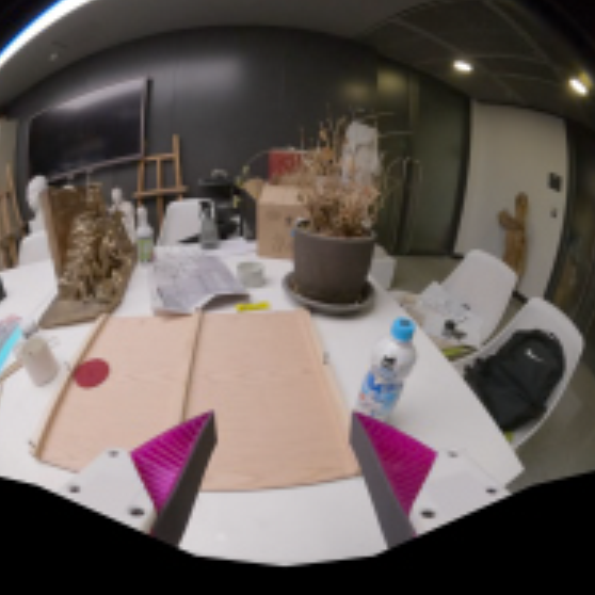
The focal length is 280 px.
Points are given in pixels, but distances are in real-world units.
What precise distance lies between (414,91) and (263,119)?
6.860 feet

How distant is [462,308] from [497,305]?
0.737 ft

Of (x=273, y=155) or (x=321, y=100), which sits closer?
(x=273, y=155)

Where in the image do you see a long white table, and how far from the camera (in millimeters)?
[279,526], 264 millimeters

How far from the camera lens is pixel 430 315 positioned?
128.1 centimetres

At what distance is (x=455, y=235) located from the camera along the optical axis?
3.749 metres

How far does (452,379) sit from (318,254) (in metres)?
0.433

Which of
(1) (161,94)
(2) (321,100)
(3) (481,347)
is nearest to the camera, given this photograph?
(3) (481,347)

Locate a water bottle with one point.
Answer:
(391,375)

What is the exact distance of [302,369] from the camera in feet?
1.769

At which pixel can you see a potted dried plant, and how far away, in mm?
(334, 251), 661 mm

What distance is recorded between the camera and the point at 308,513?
28.4 cm

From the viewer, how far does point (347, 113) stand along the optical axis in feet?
7.779

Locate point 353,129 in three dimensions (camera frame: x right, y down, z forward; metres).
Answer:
(0.497, -1.465, 2.077)

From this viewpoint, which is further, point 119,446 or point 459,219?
point 459,219

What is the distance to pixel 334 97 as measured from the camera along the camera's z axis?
2261mm

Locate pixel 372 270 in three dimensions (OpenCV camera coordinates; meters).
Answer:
(0.695, -0.256, 2.520)

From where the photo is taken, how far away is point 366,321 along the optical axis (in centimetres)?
71.7

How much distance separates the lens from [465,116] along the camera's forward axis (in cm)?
284.0

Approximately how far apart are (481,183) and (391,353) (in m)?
4.212
